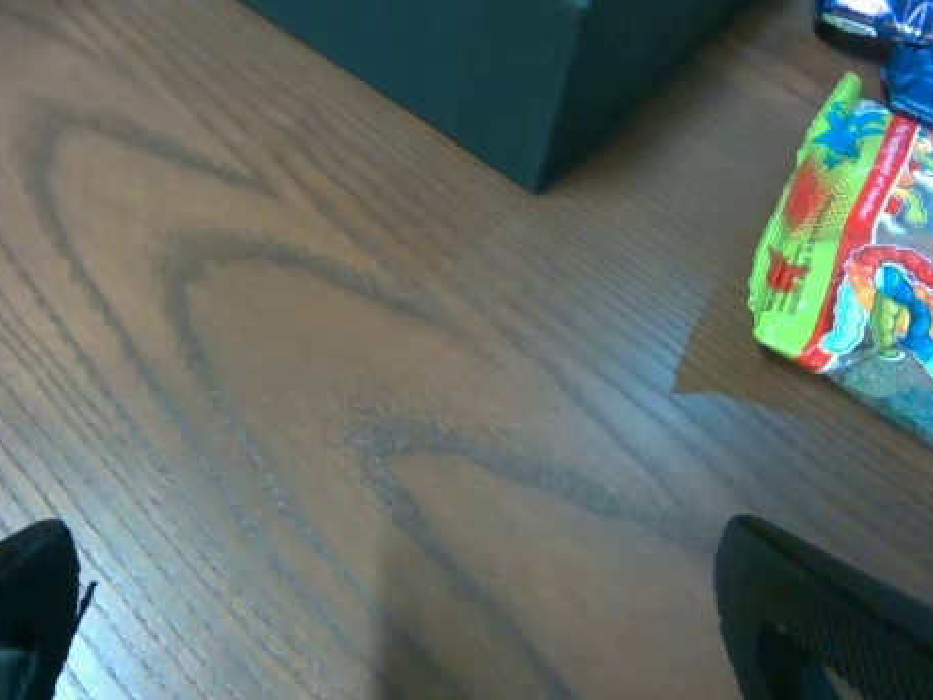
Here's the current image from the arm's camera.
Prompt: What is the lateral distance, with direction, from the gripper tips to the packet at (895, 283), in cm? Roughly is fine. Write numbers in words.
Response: Sixteen centimetres right

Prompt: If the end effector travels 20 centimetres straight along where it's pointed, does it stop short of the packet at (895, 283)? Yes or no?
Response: No

